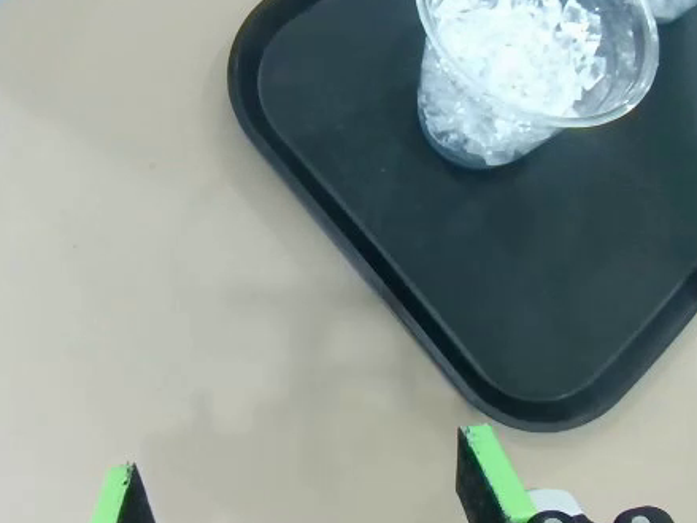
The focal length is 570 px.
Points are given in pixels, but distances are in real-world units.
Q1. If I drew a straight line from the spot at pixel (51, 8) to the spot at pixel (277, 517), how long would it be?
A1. Roughly 31.8 centimeters

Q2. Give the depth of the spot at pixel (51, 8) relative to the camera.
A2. Roughly 29.1 centimeters

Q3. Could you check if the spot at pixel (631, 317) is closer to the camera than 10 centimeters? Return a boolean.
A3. False

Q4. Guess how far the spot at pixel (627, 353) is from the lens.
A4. Roughly 27.8 centimeters

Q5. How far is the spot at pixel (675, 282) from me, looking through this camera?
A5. Roughly 28.4 centimeters

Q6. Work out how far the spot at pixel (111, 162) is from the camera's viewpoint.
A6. Roughly 28.5 centimeters

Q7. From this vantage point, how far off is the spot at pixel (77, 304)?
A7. Roughly 27.7 centimeters

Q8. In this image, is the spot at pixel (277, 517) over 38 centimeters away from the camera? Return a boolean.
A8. False

